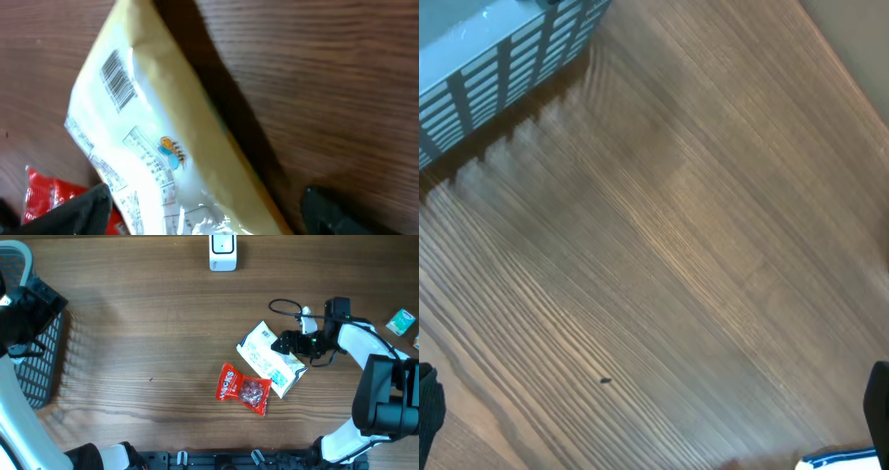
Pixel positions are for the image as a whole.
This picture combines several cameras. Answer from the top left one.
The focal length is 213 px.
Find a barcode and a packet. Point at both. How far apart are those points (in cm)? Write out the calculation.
Barcode: pixel (118, 82), depth ≈ 9.9 cm
Packet: pixel (169, 130), depth ≈ 9.0 cm
Offset across the image ≈ 3.4 cm
Depth offset = 9.9 − 9.0 = 0.9 cm
Straight-line distance = √(offset across the image² + depth offset²) = √(3.4² + 0.9²) = 3.5 cm
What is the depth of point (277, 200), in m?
0.104
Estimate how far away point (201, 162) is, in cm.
8.7
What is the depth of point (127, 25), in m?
0.093
